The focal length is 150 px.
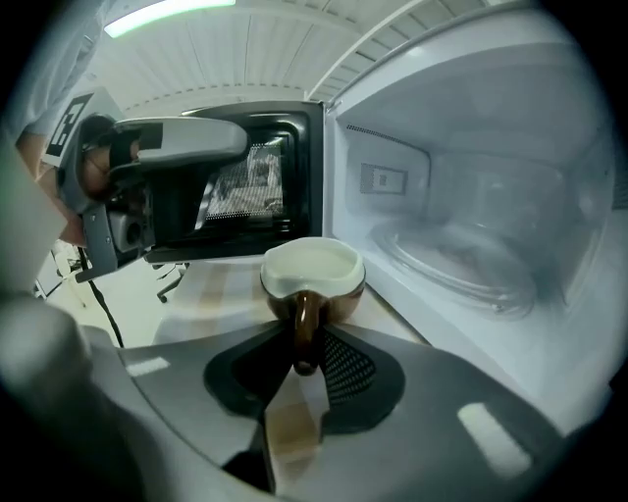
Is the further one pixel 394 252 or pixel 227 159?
pixel 394 252

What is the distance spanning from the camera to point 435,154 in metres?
0.24

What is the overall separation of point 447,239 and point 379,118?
22.8 cm

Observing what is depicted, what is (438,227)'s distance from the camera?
26.4cm

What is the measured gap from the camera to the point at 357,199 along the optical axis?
25.9 cm

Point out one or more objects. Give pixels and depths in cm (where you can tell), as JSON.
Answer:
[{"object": "cup", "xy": [312, 270]}, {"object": "checked tabletop", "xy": [211, 289], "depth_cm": 18.4}, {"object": "glass turntable", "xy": [461, 266]}]

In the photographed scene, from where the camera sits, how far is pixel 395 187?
27.8 cm

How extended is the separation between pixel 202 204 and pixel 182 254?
6.62 inches

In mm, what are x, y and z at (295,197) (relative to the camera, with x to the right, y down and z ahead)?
(-26, -79, 219)

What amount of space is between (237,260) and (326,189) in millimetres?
193

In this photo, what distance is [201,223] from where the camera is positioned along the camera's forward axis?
132 millimetres

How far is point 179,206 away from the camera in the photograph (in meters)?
0.10

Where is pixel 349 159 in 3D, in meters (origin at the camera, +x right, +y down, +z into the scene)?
(0.058, -0.140, 0.208)

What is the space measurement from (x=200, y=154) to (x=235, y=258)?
0.648 ft

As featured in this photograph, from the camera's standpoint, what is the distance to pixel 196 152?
0.07 m

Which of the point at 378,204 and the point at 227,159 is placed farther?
the point at 378,204

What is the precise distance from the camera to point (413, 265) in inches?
5.30

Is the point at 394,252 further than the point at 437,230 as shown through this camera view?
No
